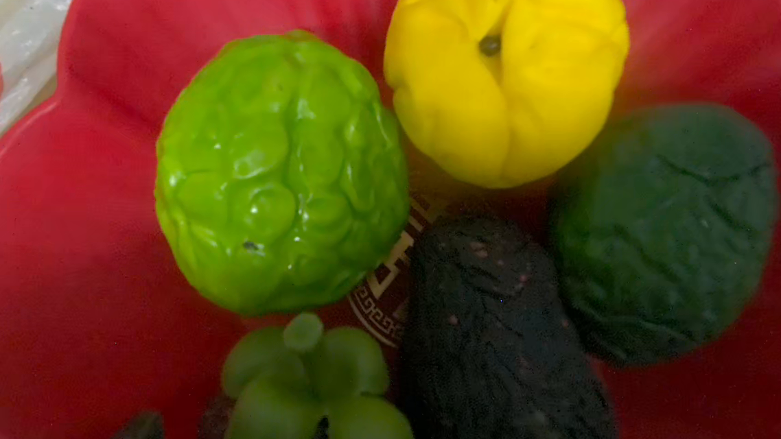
Input: If arms enter from the left and right edges of the photo and the nearer arm always does the grasp, should the right arm take the green avocado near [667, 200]?
Output: Yes
Input: Swiping the green avocado away from the gripper: left or right, from the camera's view?
Output: Right
